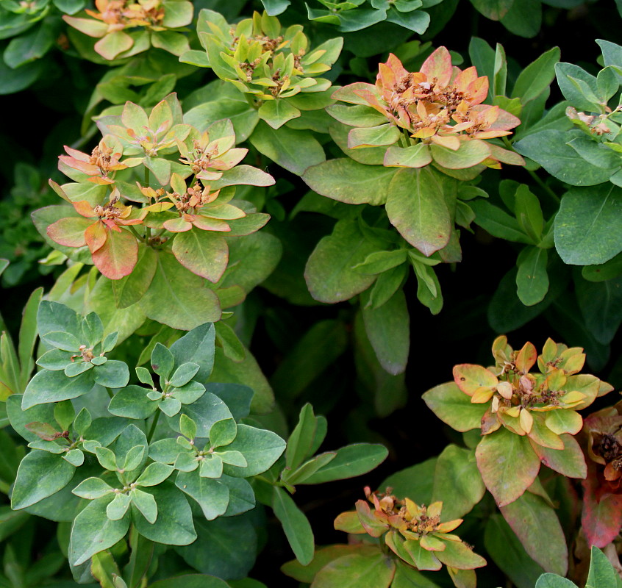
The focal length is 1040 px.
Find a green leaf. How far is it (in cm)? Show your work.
Position in the image: (561, 157)
Endpoints: (525, 137), (606, 181)
Apparent size = sqrt((606 - 525)**2 + (181 - 137)**2) = 92 px
True size ~ 3.4 cm
Depth = focal length * true size / apparent size = 1040 * 3.4 / 92 = 38.4 cm
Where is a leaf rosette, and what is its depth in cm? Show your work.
Position in the image: (426, 116)
Endpoints: (332, 95), (510, 131)
Apparent size = sqrt((510 - 332)**2 + (131 - 95)**2) = 182 px
True size ~ 6.5 cm
Depth = focal length * true size / apparent size = 1040 * 6.5 / 182 = 37.1 cm
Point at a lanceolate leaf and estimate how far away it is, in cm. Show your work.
Position in the image: (350, 181)
Endpoints: (302, 176), (388, 186)
Apparent size = sqrt((388 - 302)**2 + (186 - 176)**2) = 87 px
True size ~ 3.2 cm
Depth = focal length * true size / apparent size = 1040 * 3.2 / 87 = 38.3 cm
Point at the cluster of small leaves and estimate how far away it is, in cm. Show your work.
Position in the image: (126, 446)
Endpoints: (11, 395), (260, 472)
Apparent size = sqrt((260 - 11)**2 + (472 - 395)**2) = 261 px
True size ~ 8.8 cm
Depth = focal length * true size / apparent size = 1040 * 8.8 / 261 = 35.1 cm
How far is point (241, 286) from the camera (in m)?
0.403
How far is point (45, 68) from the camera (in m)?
0.489
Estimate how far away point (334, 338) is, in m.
0.480
